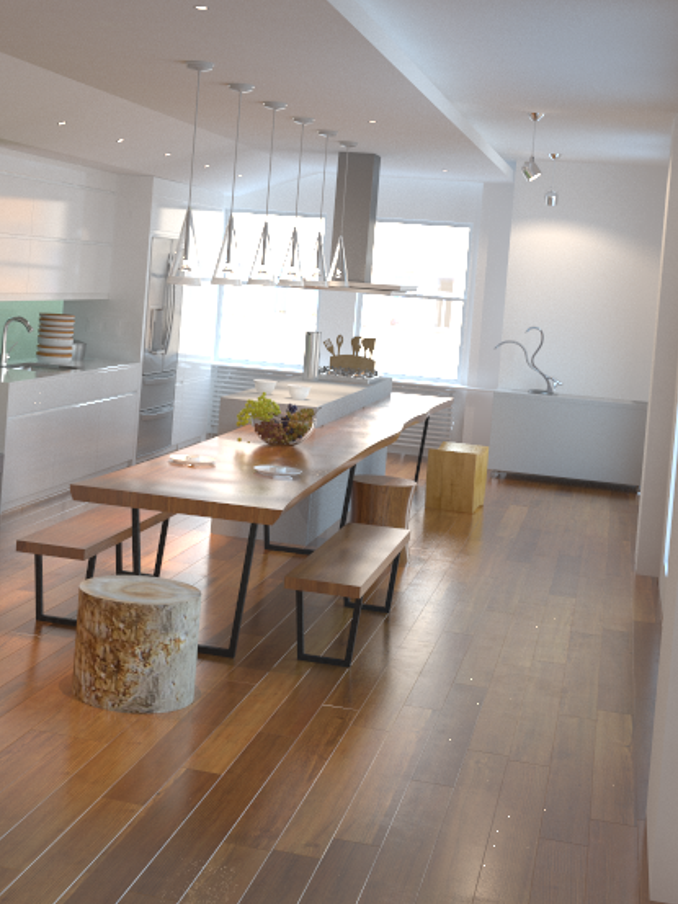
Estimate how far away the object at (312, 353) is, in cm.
1056.5
